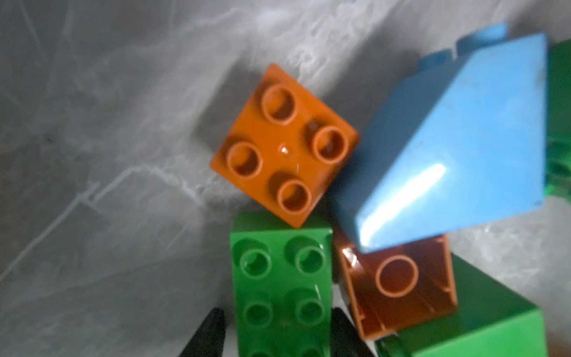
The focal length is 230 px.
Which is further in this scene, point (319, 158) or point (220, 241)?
point (220, 241)

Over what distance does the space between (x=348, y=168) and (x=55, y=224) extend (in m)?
0.108

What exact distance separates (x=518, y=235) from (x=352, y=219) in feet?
0.289

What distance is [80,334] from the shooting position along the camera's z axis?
9.1 centimetres

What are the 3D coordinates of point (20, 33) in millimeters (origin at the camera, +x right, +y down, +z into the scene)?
(-84, -43, 73)

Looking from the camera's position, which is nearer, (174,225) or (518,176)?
(518,176)

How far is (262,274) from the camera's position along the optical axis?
6.8cm

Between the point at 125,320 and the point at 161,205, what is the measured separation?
0.050m

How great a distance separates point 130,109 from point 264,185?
54 mm

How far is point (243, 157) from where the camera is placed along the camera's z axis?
0.212 feet

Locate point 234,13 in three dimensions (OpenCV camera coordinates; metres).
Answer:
(-0.017, -0.049, 0.077)

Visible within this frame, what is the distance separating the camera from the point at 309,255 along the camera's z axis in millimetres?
72

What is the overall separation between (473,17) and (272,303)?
11.1 cm

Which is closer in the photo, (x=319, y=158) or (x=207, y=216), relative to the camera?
(x=319, y=158)

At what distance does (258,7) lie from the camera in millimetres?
77

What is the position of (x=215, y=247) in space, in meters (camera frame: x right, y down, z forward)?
(-0.027, 0.025, 0.089)

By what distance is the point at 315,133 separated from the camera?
6.3 centimetres

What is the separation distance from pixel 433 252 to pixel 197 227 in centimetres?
8.0

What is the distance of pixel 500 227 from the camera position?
97 mm

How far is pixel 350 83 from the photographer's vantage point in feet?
0.273

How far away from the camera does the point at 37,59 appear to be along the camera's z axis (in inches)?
2.92
